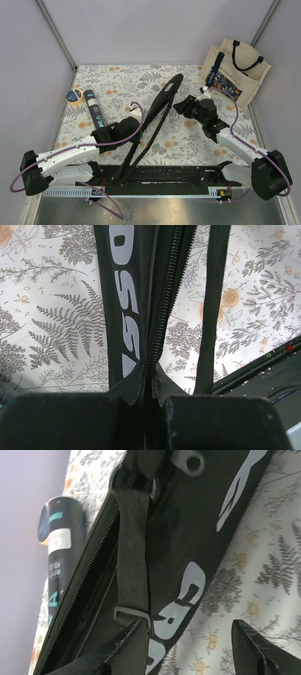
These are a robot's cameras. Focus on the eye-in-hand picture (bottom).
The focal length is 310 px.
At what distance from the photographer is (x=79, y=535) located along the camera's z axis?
601 millimetres

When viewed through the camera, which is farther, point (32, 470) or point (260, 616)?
point (32, 470)

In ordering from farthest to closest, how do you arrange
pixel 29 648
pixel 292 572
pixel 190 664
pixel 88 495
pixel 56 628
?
1. pixel 29 648
2. pixel 88 495
3. pixel 190 664
4. pixel 292 572
5. pixel 56 628

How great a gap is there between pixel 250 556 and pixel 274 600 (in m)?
0.06

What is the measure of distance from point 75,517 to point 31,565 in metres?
0.25

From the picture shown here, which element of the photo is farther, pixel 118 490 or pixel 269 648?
pixel 118 490

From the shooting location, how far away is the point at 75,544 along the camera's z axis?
587 mm

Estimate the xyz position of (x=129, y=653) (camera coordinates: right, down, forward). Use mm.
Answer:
(-7, 33, 108)

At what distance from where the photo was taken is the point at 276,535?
29.8cm

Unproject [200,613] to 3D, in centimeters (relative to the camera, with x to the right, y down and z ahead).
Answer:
(5.9, 6.0, 35.4)

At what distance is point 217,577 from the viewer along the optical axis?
1.134ft

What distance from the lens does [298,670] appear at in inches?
3.00

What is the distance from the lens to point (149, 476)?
165mm

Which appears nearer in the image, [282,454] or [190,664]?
[282,454]

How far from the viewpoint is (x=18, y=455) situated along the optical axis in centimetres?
78.3

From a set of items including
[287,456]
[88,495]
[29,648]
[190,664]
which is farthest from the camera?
[29,648]

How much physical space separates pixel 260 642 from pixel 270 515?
237mm

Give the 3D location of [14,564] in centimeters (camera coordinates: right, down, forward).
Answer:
(-32.0, 0.7, 76.8)

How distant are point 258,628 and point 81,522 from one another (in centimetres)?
43.6

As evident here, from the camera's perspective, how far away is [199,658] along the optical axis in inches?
13.36

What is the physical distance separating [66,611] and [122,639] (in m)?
0.10

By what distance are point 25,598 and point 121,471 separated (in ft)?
2.28

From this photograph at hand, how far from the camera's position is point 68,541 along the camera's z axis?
1.911 ft
